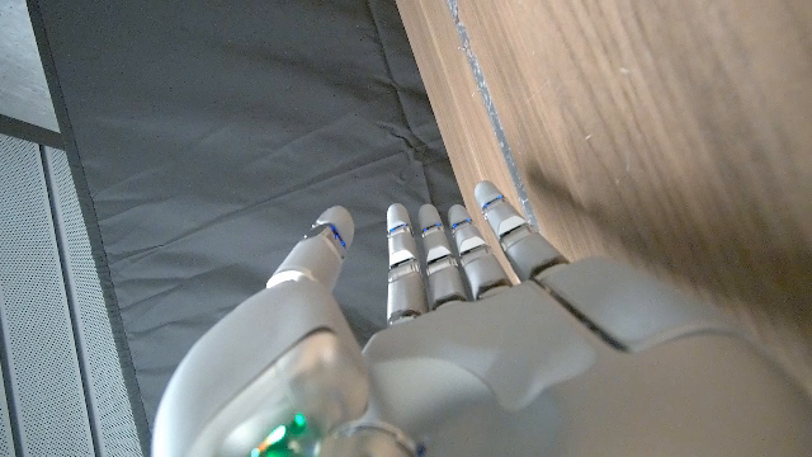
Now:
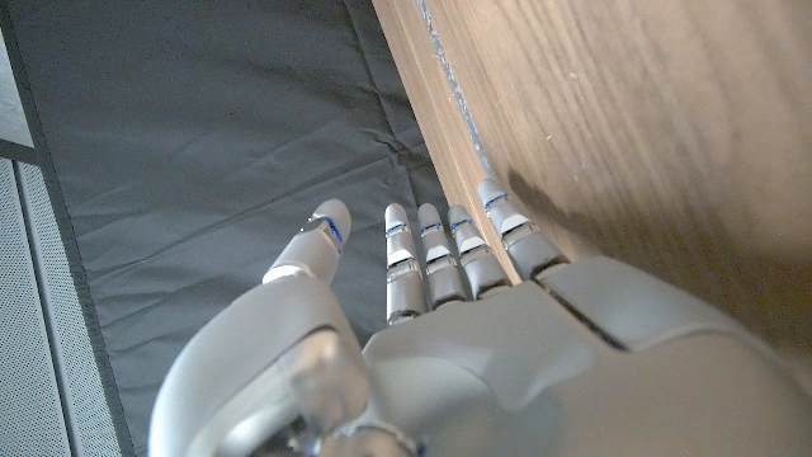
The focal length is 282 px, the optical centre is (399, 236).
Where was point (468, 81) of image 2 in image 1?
[496, 76]
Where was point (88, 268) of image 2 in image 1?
[109, 251]
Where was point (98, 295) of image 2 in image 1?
[117, 278]
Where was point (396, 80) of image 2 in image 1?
[415, 73]
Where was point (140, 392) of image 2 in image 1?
[155, 374]
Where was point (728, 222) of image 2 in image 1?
[811, 239]
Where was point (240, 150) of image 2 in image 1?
[257, 140]
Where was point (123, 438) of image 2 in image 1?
[139, 417]
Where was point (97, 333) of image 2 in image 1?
[116, 314]
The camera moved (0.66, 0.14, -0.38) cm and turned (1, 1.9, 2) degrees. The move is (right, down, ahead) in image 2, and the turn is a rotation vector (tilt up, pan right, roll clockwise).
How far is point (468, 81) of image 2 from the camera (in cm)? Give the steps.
In image 1: (496, 76)
Lens distortion: small, but non-square pixels can throw off triangulation
Estimated depth ~ 17.8 cm
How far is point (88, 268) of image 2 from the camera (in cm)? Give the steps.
In image 1: (109, 251)
Lens distortion: small
Without the rotation = (109, 251) rotated by (-1, -1.9, -2) degrees = (89, 267)
Disparity in x = 89 - 88 = 1 px, too small to triangulate
Estimated depth ~ 56.4 cm
